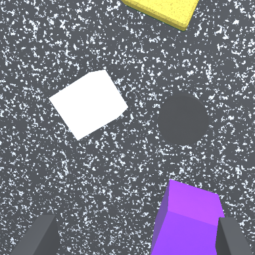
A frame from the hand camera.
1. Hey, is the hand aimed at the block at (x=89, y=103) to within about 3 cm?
no
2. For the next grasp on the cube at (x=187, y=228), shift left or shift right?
right
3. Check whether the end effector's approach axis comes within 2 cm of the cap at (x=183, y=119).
no
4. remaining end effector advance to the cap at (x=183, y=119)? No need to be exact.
10 cm
